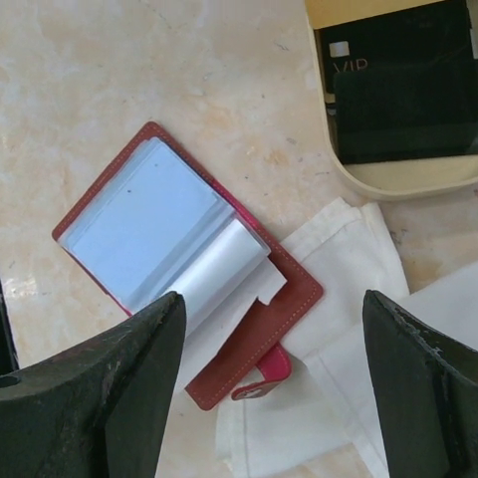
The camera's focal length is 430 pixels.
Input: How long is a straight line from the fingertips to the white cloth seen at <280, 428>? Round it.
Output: 0.13 meters
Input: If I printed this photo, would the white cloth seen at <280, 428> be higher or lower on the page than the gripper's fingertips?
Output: lower
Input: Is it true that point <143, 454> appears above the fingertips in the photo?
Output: no
